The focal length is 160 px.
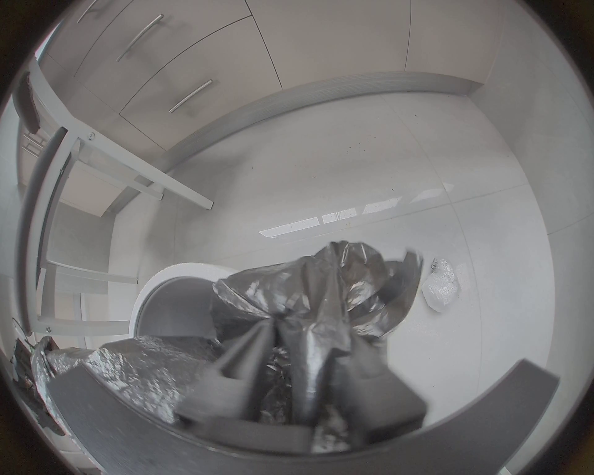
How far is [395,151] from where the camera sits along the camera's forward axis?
13.53 inches

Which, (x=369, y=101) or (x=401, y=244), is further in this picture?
(x=369, y=101)

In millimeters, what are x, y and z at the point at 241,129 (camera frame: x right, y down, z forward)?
(-207, -402, 507)

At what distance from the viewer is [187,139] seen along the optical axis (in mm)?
448

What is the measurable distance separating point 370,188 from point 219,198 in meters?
0.415

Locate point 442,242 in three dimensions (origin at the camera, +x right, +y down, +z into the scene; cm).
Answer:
(31.2, 1.1, 27.1)

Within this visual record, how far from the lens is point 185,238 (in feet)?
1.474

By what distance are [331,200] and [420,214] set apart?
0.205 metres

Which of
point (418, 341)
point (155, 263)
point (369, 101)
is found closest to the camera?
point (418, 341)

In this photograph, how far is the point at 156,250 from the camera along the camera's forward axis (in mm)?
482

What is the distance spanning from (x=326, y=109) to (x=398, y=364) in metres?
0.712

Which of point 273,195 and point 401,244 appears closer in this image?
point 401,244

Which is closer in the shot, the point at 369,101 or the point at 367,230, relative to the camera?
the point at 367,230

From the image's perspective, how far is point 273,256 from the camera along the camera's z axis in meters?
0.361

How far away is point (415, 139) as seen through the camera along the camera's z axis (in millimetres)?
336

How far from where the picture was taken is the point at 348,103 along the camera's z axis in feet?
1.382

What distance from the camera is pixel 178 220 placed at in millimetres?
478

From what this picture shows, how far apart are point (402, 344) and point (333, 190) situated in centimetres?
36.4

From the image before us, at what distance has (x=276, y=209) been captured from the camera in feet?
1.270

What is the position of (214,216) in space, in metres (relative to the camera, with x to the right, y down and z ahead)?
(-0.240, -0.062, 0.435)

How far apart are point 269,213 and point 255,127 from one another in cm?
35.4

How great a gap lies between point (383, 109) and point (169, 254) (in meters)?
0.846

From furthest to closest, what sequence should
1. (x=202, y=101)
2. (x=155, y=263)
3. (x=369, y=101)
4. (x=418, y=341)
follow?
(x=155, y=263)
(x=369, y=101)
(x=202, y=101)
(x=418, y=341)
